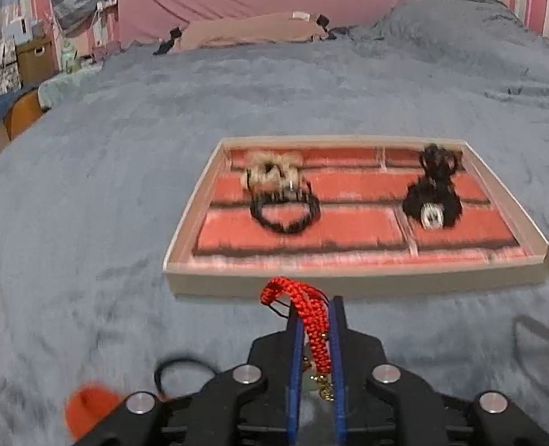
Locate a grey bed with one point. [87, 196]
Could you work out the distance between the spot at pixel [335, 333] and the tray at [347, 278], in cm? Number only. 15.6
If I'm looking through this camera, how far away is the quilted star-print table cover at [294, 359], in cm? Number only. Can't see any quilted star-print table cover
